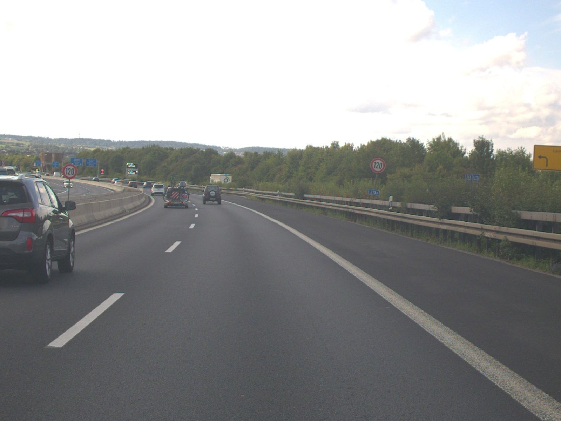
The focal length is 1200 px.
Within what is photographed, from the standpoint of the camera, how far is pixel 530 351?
11.8m

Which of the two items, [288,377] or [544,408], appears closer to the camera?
[544,408]

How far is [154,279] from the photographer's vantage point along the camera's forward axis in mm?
20494

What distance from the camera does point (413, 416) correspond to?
8257 millimetres

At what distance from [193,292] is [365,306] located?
3334 mm

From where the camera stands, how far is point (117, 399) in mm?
8804

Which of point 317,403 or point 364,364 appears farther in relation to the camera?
point 364,364

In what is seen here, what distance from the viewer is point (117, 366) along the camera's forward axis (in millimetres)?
10397

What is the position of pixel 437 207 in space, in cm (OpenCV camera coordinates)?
(546, -11, 4184)

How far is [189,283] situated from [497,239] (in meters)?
13.4

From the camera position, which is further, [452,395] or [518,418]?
[452,395]

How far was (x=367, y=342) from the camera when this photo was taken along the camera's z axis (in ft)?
40.0

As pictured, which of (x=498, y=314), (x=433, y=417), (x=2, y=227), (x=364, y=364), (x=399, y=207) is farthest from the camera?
(x=399, y=207)

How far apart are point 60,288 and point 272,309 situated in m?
4.26

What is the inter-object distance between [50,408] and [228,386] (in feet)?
5.02

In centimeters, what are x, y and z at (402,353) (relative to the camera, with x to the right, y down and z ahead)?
(114, 133, 1129)

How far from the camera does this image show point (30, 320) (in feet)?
45.6

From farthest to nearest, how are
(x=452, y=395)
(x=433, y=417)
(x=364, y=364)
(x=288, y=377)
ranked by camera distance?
(x=364, y=364) > (x=288, y=377) > (x=452, y=395) > (x=433, y=417)

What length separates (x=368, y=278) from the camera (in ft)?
69.2

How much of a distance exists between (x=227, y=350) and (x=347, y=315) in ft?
11.3

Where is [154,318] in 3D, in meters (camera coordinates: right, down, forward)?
(-1.49, 1.27, 14.20)

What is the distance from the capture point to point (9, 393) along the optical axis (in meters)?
8.95

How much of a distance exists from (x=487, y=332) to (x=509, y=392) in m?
4.08
